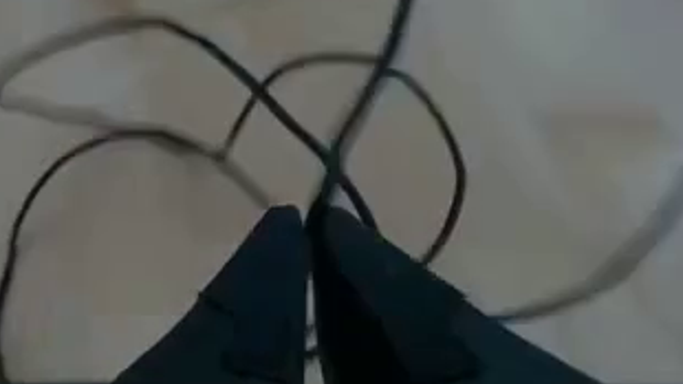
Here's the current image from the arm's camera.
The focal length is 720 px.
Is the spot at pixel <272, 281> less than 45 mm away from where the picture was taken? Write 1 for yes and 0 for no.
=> 0
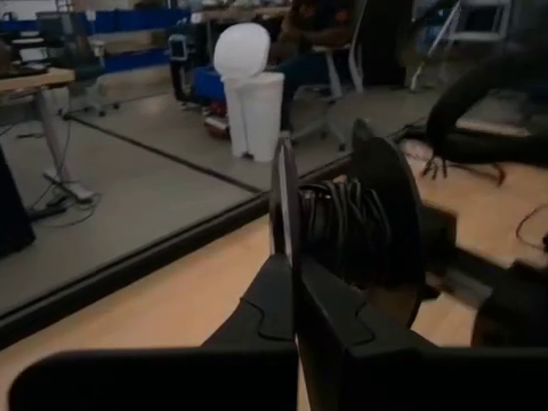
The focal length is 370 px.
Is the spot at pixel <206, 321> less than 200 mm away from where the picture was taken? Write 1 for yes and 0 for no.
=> 0
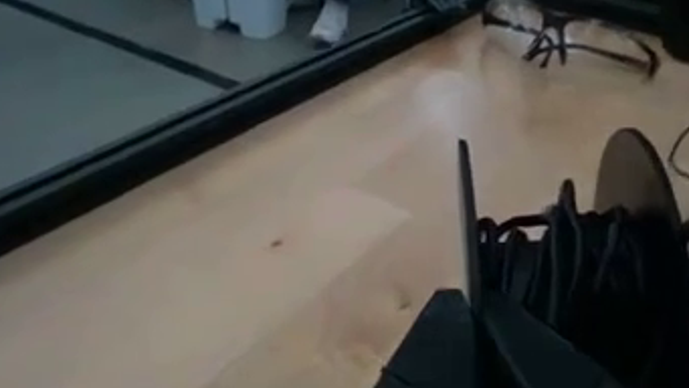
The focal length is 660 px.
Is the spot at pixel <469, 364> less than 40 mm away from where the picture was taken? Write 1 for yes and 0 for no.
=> 0
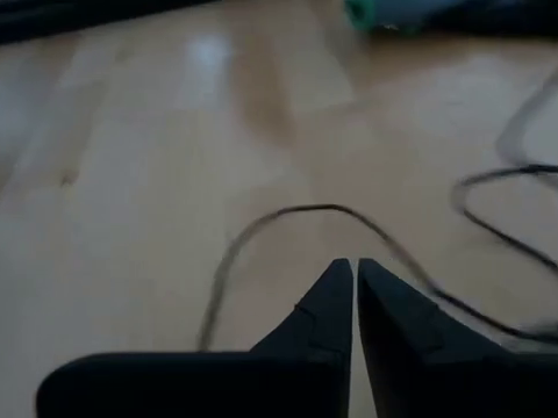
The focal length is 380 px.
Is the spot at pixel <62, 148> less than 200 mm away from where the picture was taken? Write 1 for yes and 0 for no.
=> 0
